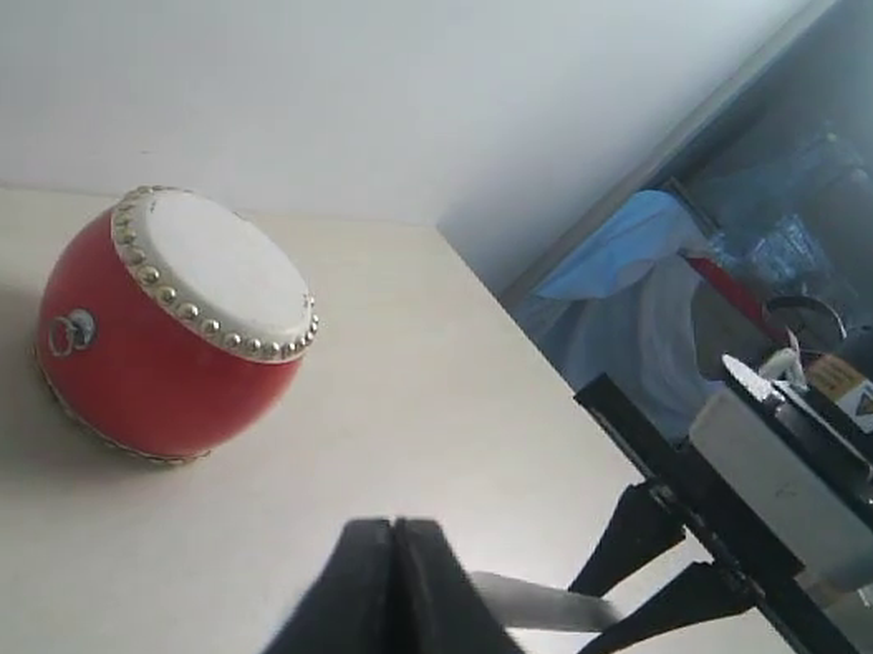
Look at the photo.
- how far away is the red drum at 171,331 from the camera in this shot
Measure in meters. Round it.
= 0.39
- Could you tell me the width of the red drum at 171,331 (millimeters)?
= 131
